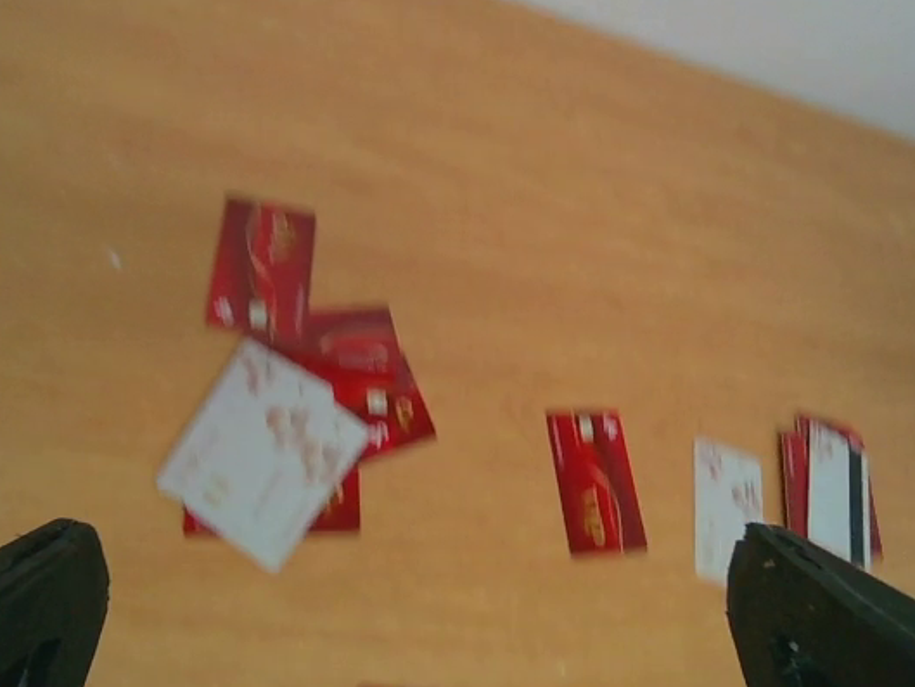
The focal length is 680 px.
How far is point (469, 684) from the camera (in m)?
0.329
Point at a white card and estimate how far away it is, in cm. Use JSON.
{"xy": [725, 475], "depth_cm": 43.6}
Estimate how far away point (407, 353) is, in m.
0.391
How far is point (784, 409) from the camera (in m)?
0.478
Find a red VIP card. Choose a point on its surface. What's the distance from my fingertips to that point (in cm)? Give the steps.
Where the fingertips would meet: pixel (415, 558), depth ≈ 9.5 cm
Red VIP card: pixel (602, 521), depth ≈ 39.1 cm
Forward = object depth - fingertip depth = 39.1 - 9.5 = 29.6 cm
Right of the fingertips ≈ 11.0 cm
Down from the fingertips ≈ 8.4 cm
Distance = sqrt(forward^2 + right^2 + down^2) = sqrt(29.6^2 + 11.0^2 + 8.4^2) = 32.7 cm
